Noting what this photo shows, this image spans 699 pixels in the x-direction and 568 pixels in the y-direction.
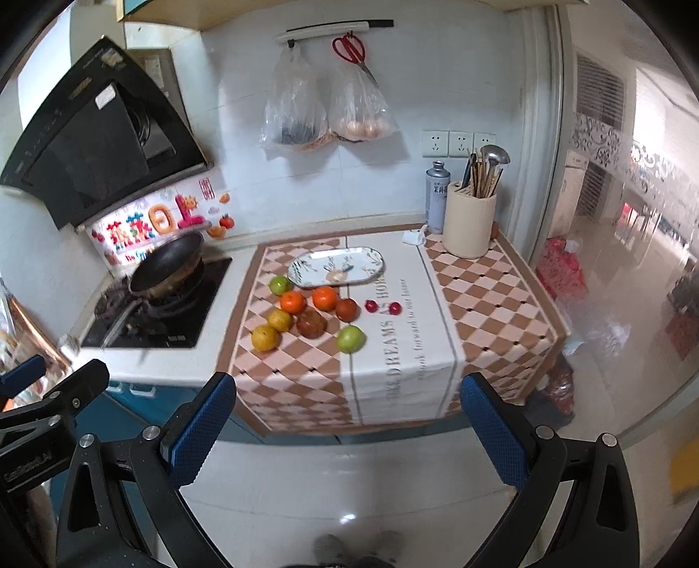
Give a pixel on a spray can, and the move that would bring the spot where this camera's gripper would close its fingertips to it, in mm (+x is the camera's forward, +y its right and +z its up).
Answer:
(437,196), offset (648, 282, 351)

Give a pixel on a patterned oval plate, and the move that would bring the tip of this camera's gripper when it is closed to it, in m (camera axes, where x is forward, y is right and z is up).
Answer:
(337, 268), offset (0.661, -0.032, 0.118)

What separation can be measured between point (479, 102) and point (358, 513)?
1.61 m

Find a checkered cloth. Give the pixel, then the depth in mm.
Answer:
(490, 306), 621 mm

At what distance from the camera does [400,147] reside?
0.74 metres

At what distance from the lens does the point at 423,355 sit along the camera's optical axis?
552mm

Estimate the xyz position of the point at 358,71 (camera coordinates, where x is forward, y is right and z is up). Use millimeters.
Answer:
(525, 29, 588)

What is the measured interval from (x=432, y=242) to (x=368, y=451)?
0.94 m

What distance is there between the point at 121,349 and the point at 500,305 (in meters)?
1.17

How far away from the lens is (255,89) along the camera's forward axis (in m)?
0.58

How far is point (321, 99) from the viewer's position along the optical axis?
1.967 ft

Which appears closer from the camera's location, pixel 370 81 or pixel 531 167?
pixel 370 81

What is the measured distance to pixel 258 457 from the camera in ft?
3.60

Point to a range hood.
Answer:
[96,149]

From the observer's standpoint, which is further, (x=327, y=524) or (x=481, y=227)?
(x=327, y=524)

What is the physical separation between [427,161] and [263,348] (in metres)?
0.74

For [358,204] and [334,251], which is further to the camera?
[358,204]

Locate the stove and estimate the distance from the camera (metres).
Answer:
(152, 315), 0.746 metres

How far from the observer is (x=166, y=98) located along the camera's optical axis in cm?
41.9

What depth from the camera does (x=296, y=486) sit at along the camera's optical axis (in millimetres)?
988

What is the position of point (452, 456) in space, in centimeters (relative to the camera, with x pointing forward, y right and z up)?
(100.9, 48.0, -73.3)

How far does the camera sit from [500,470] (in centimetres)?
6.7

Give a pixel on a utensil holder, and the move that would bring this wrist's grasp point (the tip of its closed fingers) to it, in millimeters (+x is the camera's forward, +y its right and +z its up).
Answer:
(469, 224), offset (552, 342, 238)
